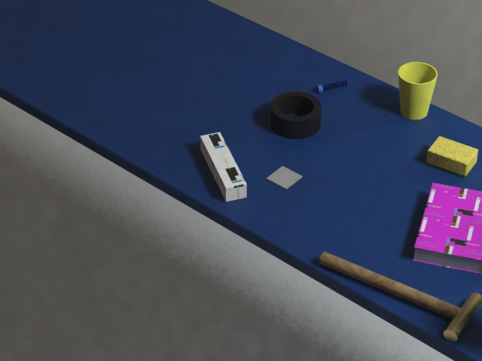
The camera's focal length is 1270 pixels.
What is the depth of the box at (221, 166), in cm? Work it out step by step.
Physical size ≈ 5.3 cm
Endpoints: (211, 172), (234, 161)
Size in the image = √((234 - 211)² + (172 - 161)²) = 25 px
Depth = focal length × physical size / size in the image = 1270 × 5.3 / 25 = 269.2 cm
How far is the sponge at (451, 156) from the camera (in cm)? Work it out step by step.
Physical size ≈ 10.0 cm
Endpoints: (429, 149), (475, 165)
Size in the image = √((475 - 429)² + (165 - 149)²) = 49 px
Depth = focal length × physical size / size in the image = 1270 × 10.0 / 49 = 259.2 cm
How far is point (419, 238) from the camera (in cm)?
238.9
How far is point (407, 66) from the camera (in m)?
2.72
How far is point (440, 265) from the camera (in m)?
2.38
